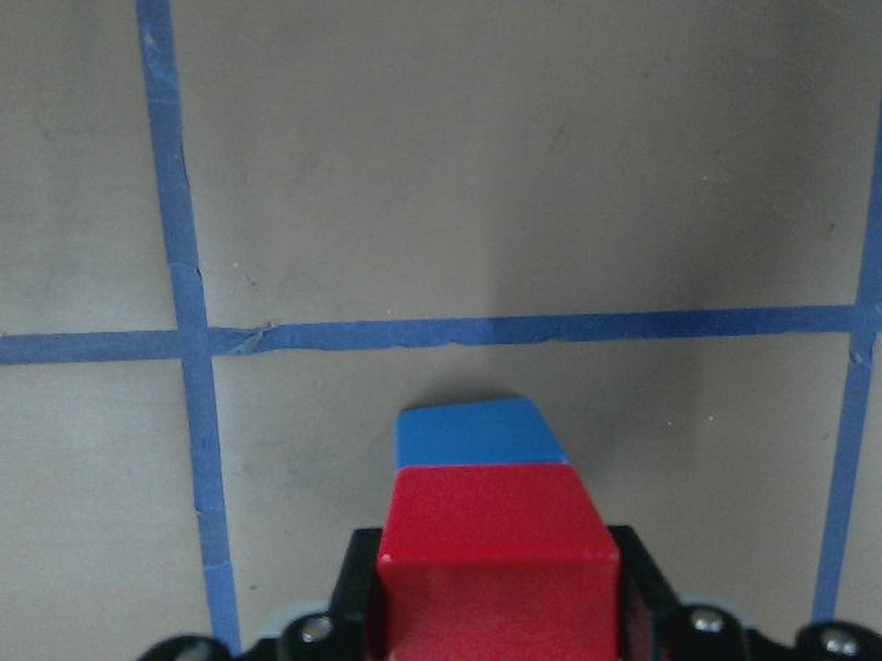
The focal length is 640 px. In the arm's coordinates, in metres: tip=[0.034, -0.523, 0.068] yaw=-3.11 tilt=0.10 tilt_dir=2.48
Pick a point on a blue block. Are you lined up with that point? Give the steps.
Blue block: pixel (500, 433)
Going straight down, the gripper lands at: (490, 561)
Error right in the picture ≈ 0.010 m
Error up in the picture ≈ 0.019 m
Picture right, in the arm's axes = (cos(yaw), sin(yaw)) = (cos(-3.11), sin(-3.11)) = (-1.000, -0.032)
Picture up, in the arm's axes = (-sin(yaw), cos(yaw)) = (0.032, -1.000)
Move = error right × picture right + error up × picture up = 0.010 × (-1.000, -0.032) + 0.019 × (0.032, -1.000) = (-0.009, -0.019) m
New position = tip + move = (0.034, -0.523) + (-0.009, -0.019) = (0.025, -0.542) m
Distance to move = √((-0.009)² + (-0.019)²) = 0.021 m
Lined up (within 0.02 m)? 0.021 ≥ 0.02, so no
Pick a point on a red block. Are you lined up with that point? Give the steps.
Red block: pixel (498, 563)
Going straight down, the gripper lands at: (490, 561)
Error right in the picture ≈ -0.002 m
Error up in the picture ≈ 0.013 m
Picture right, in the arm's axes = (cos(yaw), sin(yaw)) = (cos(-3.11), sin(-3.11)) = (-1.000, -0.032)
Picture up, in the arm's axes = (-sin(yaw), cos(yaw)) = (0.032, -1.000)
Move = error right × picture right + error up × picture up = -0.002 × (-1.000, -0.032) + 0.013 × (0.032, -1.000) = (0.002, -0.013) m
New position = tip + move = (0.034, -0.523) + (0.002, -0.013) = (0.036, -0.536) m
Distance to move = √(0.002² + (-0.013)²) = 0.013 m
Lined up (within 0.02 m)? 0.013 < 0.02, so yes
